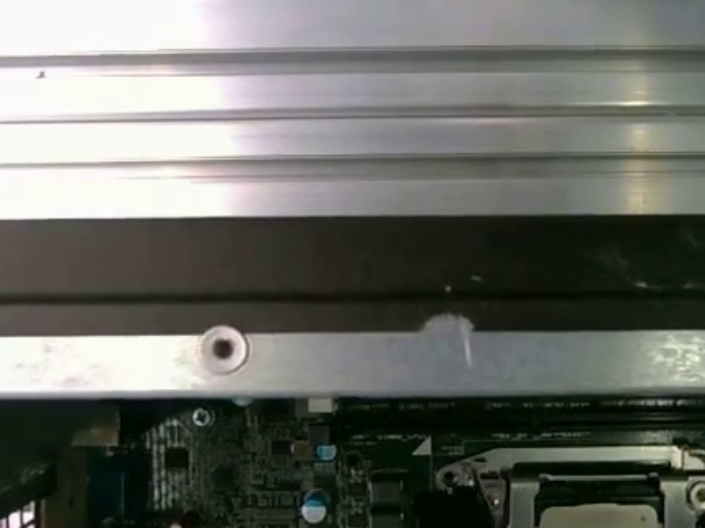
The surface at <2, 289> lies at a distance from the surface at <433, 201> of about 20 cm.
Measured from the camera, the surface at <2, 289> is 7 cm away.
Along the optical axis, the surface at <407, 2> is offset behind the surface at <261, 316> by 17 cm.
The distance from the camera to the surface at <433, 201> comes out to 25 cm.
